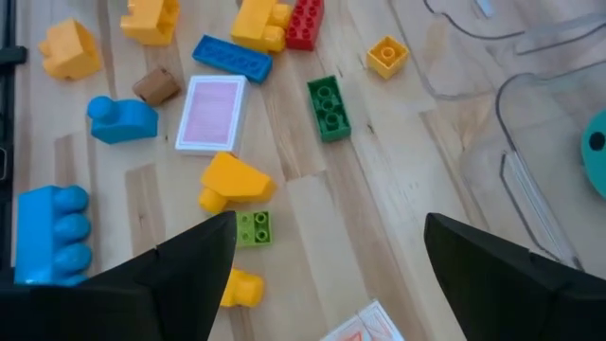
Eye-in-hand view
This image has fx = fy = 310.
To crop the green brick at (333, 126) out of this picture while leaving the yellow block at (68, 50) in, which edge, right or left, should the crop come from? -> right
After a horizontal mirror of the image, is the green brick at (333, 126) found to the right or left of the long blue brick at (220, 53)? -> left
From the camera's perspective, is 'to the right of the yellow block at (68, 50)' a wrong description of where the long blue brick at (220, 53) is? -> no
